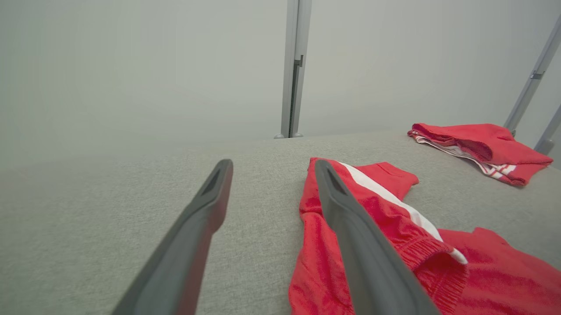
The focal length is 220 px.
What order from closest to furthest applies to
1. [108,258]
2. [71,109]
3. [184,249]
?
[184,249]
[108,258]
[71,109]

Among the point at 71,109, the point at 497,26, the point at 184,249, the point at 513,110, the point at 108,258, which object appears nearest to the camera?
the point at 184,249

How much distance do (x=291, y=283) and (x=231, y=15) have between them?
616mm

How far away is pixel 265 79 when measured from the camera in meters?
0.650

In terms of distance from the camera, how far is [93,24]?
0.490m

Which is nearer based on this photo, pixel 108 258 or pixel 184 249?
pixel 184 249

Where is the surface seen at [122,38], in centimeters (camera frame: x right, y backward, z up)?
(-39.7, -51.9, 28.7)

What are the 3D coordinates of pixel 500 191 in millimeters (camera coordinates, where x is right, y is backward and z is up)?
(327, -306, -58)

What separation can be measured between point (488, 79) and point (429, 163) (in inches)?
32.47

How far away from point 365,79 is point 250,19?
0.420 m

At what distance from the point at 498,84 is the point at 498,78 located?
3.0 centimetres

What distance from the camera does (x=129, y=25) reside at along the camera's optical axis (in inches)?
20.05

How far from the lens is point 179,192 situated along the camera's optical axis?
10.87 inches

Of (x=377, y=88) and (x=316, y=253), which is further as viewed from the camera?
(x=377, y=88)

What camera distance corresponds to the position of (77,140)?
2.000 feet

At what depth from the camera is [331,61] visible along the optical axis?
67.2 centimetres

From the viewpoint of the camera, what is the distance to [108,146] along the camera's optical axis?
638 millimetres

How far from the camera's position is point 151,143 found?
665 mm

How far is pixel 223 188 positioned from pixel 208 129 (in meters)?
0.640

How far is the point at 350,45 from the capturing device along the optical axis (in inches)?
25.97

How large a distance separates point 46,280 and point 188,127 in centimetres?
53.9

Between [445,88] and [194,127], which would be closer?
[194,127]

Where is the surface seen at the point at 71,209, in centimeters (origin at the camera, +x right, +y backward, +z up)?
(-25.0, -24.4, -6.8)
